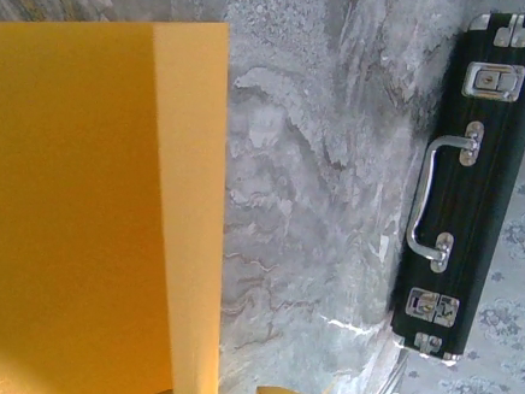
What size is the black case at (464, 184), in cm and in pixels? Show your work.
Real size: about 29.1 cm
Endpoints: (415, 349), (515, 14)
Apparent size = sqrt((515 - 415)^2 + (349 - 14)^2) = 350 px
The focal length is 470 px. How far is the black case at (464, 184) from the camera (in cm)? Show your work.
Distance = focal length * real size / apparent size = 470 * 29.1 / 350 = 39.1 cm
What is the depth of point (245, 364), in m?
0.21
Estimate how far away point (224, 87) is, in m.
0.14
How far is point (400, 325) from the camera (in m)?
0.44
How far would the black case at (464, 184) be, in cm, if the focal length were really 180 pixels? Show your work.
Distance = focal length * real size / apparent size = 180 * 29.1 / 350 = 15.0 cm
